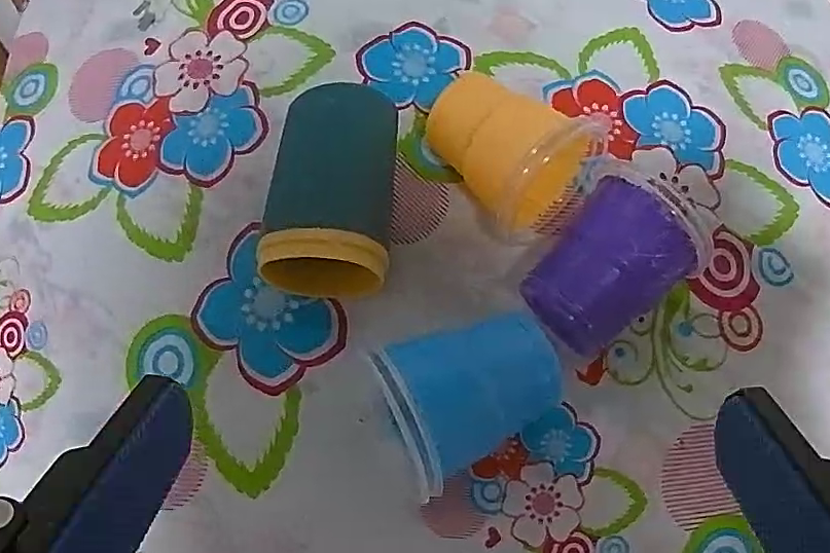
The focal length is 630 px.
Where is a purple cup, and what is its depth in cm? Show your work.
Position in the image: (613, 270)
Edge pixels: (567, 223), (648, 312)
Span in pixels = sqrt((648 - 567)^2 + (312 - 223)^2) = 120 px
Physical span: about 6.0 cm
Distance = focal length * physical span / span in pixels = 630 * 6.0 / 120 = 31.5 cm
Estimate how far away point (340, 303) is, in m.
0.333
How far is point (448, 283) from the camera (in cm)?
34.2
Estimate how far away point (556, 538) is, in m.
0.278
